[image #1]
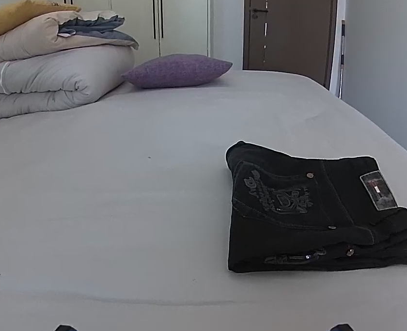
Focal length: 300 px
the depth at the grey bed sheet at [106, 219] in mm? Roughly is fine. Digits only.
390
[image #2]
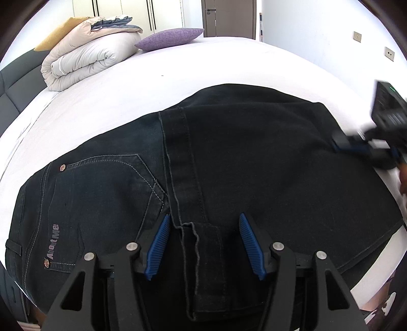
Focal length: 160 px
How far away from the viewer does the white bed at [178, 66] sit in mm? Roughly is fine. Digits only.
351
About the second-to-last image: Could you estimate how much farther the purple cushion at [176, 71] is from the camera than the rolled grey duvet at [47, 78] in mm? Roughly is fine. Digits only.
165
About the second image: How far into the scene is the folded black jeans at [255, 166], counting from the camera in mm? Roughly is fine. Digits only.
129
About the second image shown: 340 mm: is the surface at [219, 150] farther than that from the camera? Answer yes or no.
No
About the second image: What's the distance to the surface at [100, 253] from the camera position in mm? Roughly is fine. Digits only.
97
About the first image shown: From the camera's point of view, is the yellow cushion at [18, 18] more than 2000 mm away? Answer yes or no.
No
